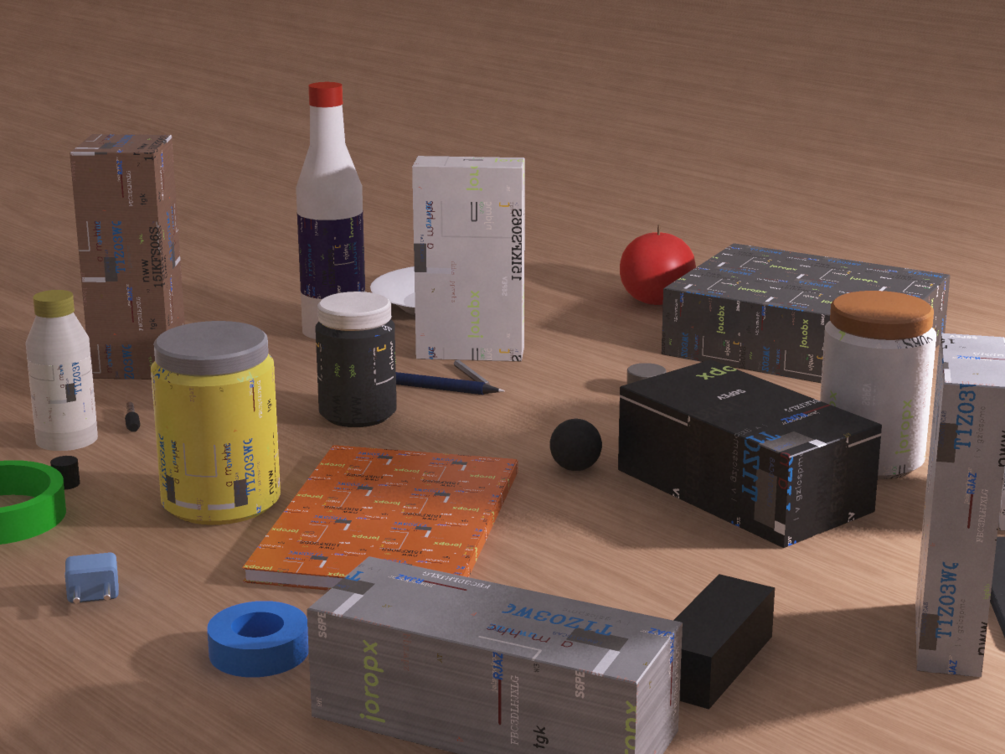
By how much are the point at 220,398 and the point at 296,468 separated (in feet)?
0.48

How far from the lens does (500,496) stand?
125.7 centimetres

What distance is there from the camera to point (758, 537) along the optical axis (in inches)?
47.87

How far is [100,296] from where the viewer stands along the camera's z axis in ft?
4.87

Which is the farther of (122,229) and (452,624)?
(122,229)

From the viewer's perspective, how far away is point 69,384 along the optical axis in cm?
134.6

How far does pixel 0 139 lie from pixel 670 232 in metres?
0.99

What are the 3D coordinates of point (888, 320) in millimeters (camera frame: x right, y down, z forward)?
(280, -41, 1264)

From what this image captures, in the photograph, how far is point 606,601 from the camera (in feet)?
3.70

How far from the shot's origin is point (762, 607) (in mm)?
1057

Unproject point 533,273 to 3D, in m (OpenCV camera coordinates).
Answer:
(0.032, -0.107, 1.798)

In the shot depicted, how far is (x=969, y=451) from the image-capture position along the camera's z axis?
0.99 meters

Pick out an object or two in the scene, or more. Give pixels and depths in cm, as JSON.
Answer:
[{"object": "pen", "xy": [445, 384], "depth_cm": 147.7}]

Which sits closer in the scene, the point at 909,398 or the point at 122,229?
the point at 909,398

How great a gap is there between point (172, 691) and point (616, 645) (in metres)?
0.27

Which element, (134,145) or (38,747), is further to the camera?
(134,145)

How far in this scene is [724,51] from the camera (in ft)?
9.86

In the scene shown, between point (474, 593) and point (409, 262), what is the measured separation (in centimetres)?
88.6
